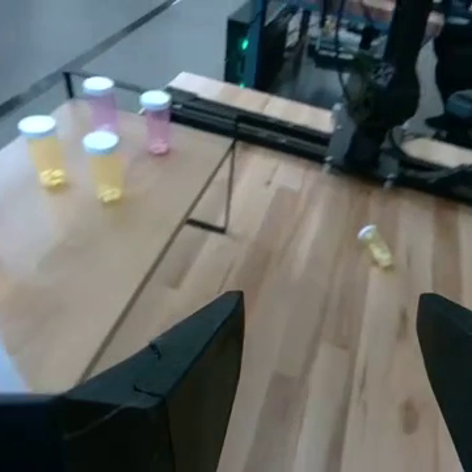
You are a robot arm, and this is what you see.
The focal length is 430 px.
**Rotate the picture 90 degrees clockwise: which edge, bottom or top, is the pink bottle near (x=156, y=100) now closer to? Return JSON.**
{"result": "top"}

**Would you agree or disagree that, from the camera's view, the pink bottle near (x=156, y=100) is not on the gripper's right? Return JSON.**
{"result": "agree"}

